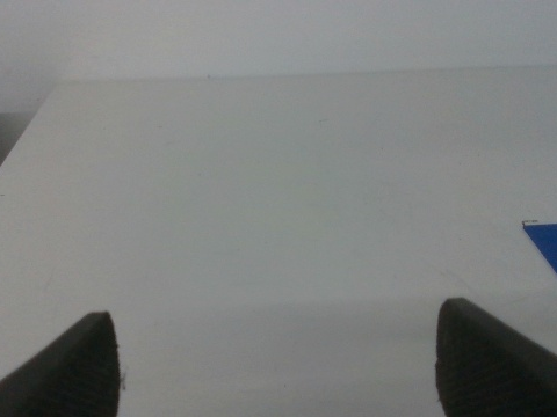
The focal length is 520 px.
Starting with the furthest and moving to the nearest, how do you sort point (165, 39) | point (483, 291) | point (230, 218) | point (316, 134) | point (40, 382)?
point (165, 39) > point (316, 134) > point (230, 218) > point (483, 291) > point (40, 382)

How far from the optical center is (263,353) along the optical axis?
283 mm

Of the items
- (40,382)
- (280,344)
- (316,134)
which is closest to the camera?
(40,382)

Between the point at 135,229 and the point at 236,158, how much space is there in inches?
4.88

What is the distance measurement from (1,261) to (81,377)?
0.969ft

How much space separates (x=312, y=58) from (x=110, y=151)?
0.270 m

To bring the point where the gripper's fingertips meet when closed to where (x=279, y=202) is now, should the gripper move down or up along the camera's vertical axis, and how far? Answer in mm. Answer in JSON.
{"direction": "up", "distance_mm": 34}

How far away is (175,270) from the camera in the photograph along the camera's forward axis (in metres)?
0.340

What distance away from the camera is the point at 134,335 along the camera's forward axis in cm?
29.5

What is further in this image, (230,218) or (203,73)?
(203,73)

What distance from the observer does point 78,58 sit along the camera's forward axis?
607 mm

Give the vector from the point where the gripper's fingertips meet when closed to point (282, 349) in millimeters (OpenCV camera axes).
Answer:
(0, 47, 166)

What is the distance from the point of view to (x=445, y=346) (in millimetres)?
114

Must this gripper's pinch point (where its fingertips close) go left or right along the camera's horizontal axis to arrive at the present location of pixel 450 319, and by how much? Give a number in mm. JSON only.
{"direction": "right", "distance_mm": 34}

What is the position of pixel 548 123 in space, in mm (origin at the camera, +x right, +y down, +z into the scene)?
(258, -82, 511)

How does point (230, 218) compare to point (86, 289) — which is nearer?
point (86, 289)

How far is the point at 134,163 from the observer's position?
18.03 inches

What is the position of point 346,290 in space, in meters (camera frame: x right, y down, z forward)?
(0.042, 0.050, 0.322)

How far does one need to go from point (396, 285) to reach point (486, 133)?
239mm

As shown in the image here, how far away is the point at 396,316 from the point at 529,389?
226mm

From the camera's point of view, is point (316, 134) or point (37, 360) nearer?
point (37, 360)

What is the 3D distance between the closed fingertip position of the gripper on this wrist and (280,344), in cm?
17.5

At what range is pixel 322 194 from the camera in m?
0.413

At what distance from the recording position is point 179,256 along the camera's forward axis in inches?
13.87

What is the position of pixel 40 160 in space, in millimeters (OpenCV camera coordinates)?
(-212, -43, 466)

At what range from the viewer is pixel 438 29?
609mm

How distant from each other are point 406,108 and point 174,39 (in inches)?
10.68
